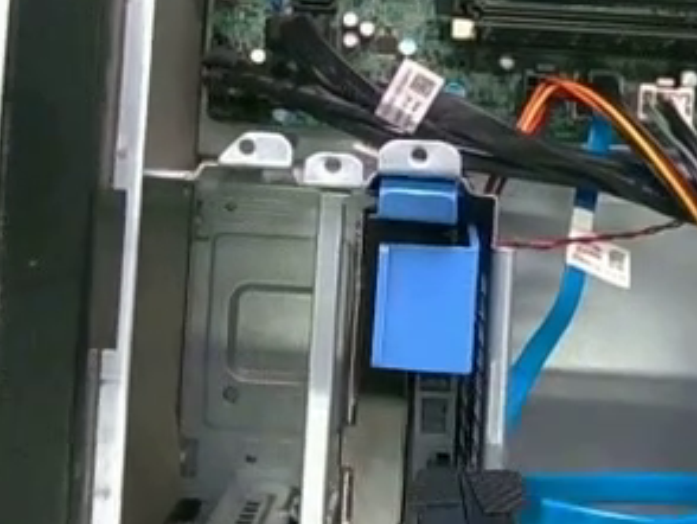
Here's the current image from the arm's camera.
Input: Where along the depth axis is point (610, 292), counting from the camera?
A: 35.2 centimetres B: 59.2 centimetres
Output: A
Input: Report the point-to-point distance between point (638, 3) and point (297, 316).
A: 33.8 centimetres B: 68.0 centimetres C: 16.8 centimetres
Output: C
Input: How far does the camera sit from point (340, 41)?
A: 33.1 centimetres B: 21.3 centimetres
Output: A
